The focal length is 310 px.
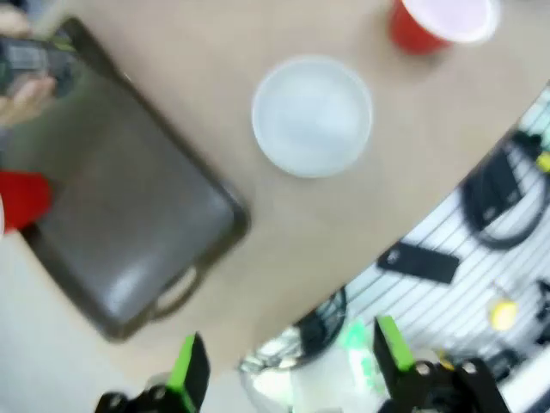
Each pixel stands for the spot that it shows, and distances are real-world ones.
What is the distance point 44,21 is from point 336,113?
0.40 metres

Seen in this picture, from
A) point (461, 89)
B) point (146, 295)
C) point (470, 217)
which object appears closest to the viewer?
point (461, 89)

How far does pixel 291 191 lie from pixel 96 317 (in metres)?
0.31

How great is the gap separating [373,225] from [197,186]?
0.19 metres

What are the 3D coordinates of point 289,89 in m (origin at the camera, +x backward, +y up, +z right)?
(-0.272, 0.113, 0.019)

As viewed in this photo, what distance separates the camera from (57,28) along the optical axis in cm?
28.3

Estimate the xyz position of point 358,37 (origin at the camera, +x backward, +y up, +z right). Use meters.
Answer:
(-0.268, 0.174, 0.090)

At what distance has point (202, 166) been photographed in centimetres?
31.0

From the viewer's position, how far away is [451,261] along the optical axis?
0.46m

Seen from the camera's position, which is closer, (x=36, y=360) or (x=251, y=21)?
(x=251, y=21)

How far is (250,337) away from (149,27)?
381mm

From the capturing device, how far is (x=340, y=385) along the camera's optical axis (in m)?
0.47

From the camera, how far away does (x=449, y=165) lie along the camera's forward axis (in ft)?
0.96

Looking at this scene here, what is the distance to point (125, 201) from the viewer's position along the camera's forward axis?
1.064 feet

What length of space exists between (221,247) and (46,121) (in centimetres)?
26.8

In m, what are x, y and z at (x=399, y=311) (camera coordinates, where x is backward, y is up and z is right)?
(-0.524, -0.182, 0.241)

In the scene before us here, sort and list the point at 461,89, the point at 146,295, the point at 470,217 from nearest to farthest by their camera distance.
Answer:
the point at 461,89, the point at 146,295, the point at 470,217

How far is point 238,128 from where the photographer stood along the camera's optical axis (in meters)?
0.30

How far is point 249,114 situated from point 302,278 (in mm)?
182

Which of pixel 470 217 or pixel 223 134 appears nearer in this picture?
pixel 223 134

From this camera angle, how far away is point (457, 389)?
0.08 meters

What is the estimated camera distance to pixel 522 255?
0.47 metres

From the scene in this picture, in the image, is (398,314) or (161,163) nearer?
(161,163)
